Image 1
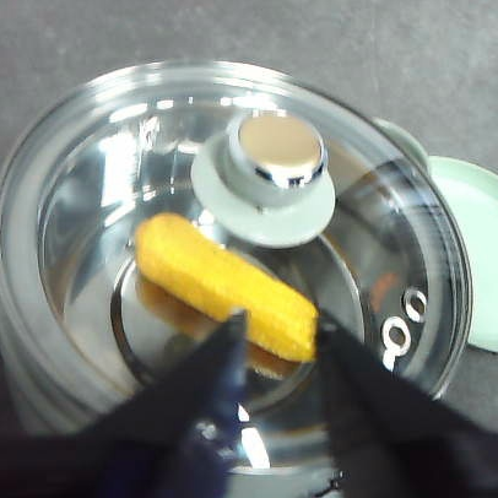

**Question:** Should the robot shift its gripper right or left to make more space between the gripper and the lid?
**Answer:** right

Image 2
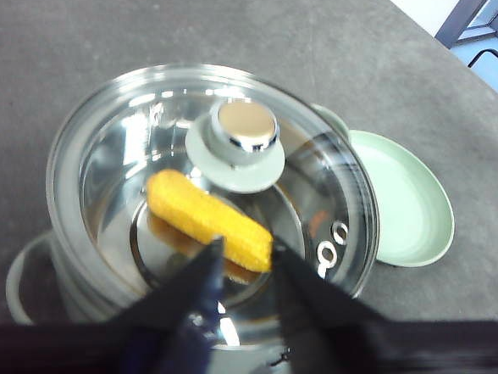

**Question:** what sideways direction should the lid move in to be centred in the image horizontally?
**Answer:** right

